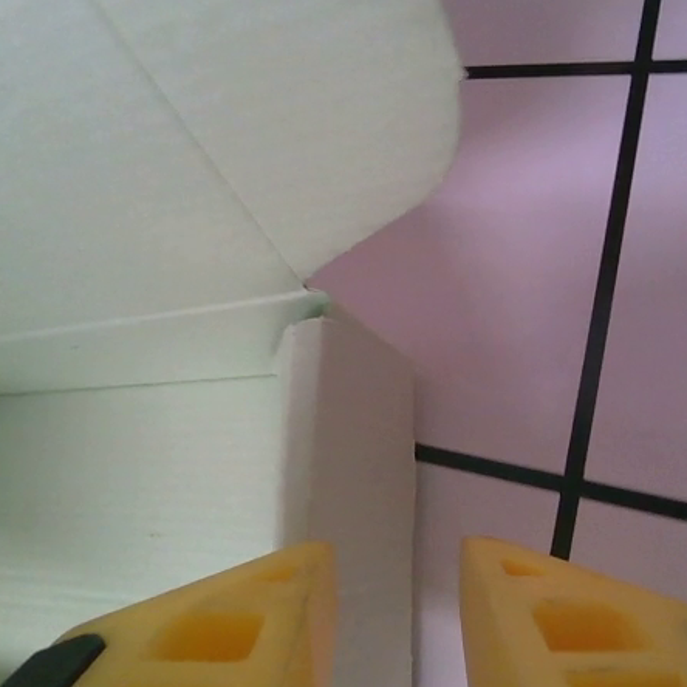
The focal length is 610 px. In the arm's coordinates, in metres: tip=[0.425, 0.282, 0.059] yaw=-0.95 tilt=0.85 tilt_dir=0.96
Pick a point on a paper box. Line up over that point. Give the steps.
Paper box: pixel (167, 262)
Where the gripper would land: (467, 564)
Offset right in the image ≈ -0.030 m
Offset up in the image ≈ 0.048 m
Image right, in the arm's axes = (cos(yaw), sin(yaw)) = (cos(-0.95), sin(-0.95)) = (0.582, -0.813)
Image up, in the arm's axes = (-sin(yaw), cos(yaw)) = (0.813, 0.582)
Move = offset right × image right + offset up × image up = -0.030 × (0.582, -0.813) + 0.048 × (0.813, 0.582) = (0.022, 0.052) m
Target = tip + move = (0.425, 0.282) + (0.022, 0.052) = (0.447, 0.334) m
Distance to move = √(0.022² + 0.052²) = 0.056 m
Lined up before the move (within 0.02 m)? 0.056 ≥ 0.02, so no
